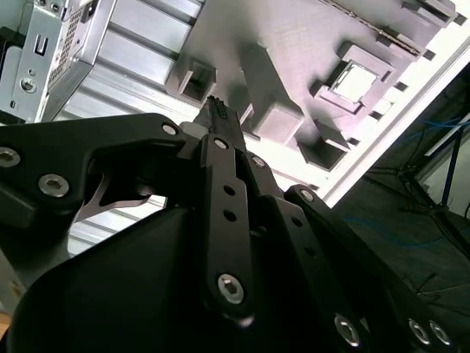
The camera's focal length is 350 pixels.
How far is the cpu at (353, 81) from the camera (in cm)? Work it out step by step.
True span ≈ 3.6 cm
Edge pixels: (342, 97), (364, 67)
Span in pixels = √((364 - 342)² + (97 - 67)²) = 37 px
Depth = focal length · true span / span in pixels = 350 · 3.6 / 37 = 34.1 cm
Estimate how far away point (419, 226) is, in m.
1.663
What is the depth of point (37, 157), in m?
0.081
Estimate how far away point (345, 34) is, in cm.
34.0
